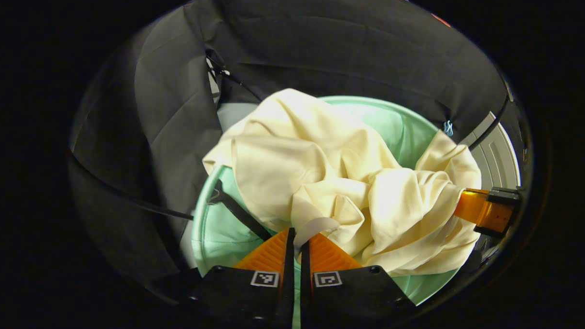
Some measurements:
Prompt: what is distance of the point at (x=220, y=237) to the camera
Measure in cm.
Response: The camera is 11.8 cm from the point at (x=220, y=237).

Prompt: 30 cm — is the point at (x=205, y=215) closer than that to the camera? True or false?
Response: true

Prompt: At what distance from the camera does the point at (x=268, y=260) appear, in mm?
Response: Looks like 84 mm.

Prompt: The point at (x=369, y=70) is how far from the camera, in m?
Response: Somewhere near 0.540 m.

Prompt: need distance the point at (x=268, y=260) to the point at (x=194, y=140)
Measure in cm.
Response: Estimated: 56.5 cm.

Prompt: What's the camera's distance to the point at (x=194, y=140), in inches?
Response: About 19.3 in from the camera.

